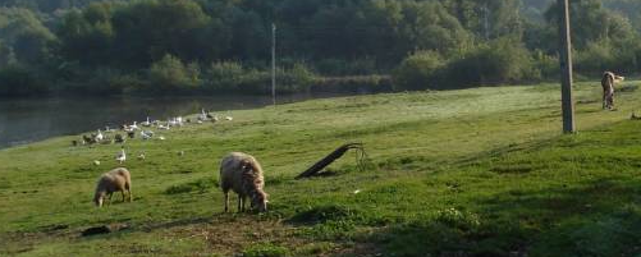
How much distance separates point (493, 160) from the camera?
22396 millimetres

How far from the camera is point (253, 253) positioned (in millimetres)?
13433

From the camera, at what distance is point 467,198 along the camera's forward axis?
17171 mm

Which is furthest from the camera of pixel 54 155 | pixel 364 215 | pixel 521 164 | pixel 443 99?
pixel 443 99

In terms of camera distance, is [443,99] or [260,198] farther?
[443,99]

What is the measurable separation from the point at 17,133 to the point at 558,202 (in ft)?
181

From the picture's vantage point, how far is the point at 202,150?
40.0 metres

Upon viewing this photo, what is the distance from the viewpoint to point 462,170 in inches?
828

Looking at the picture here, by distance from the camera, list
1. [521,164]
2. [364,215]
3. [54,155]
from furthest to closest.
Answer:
[54,155] → [521,164] → [364,215]

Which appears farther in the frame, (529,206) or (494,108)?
(494,108)

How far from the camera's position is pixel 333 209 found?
1632 centimetres

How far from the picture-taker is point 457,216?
15148 mm

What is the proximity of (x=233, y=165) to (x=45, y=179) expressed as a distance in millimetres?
17656

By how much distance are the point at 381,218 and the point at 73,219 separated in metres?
8.93

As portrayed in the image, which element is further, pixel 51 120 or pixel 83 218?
pixel 51 120

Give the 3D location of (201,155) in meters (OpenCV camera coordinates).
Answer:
(-4.28, 0.96, 37.75)

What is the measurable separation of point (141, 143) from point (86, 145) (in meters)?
3.27

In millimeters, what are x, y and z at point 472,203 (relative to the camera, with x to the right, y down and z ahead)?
(2479, 1230, 16655)

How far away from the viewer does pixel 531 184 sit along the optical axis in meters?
18.2

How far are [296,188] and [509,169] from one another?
4675 millimetres

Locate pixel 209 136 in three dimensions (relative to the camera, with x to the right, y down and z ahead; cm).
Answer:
(-511, 34, 4805)

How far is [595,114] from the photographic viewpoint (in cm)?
3710

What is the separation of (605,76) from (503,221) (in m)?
26.5
